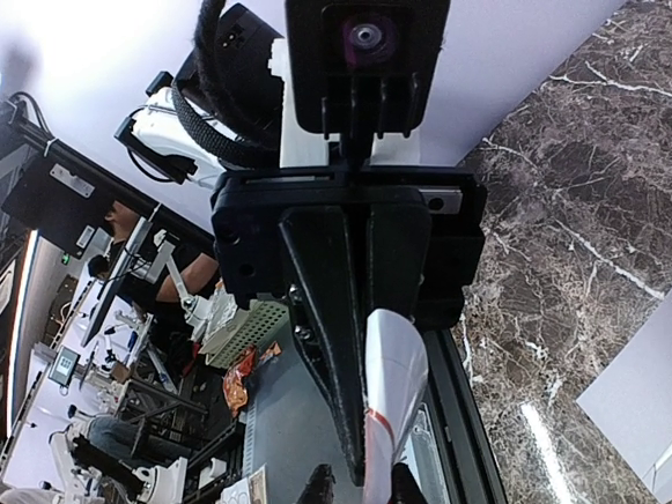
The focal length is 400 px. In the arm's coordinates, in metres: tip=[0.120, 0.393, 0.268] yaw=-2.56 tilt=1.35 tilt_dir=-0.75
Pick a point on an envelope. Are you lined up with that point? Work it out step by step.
Envelope: at (664, 404)
Going straight down, the gripper lands at: (360, 479)
Gap right in the image: about 0.067 m
Gap up in the image: about 0.069 m
Image right, in the arm's axes = (cos(yaw), sin(yaw)) = (cos(-2.56), sin(-2.56)) = (-0.836, -0.549)
Image up, in the arm's axes = (-sin(yaw), cos(yaw)) = (0.549, -0.836)
Move = gap right * image right + gap up * image up = 0.067 * (-0.836, -0.549) + 0.069 * (0.549, -0.836) = (-0.018, -0.094) m
Goal = tip + move = (0.120, 0.393) + (-0.018, -0.094) = (0.102, 0.299) m
Length of the move = sqrt((-0.018)^2 + (-0.094)^2) = 0.096 m
Lined up (within 0.02 m)? 0.096 >= 0.02, so no
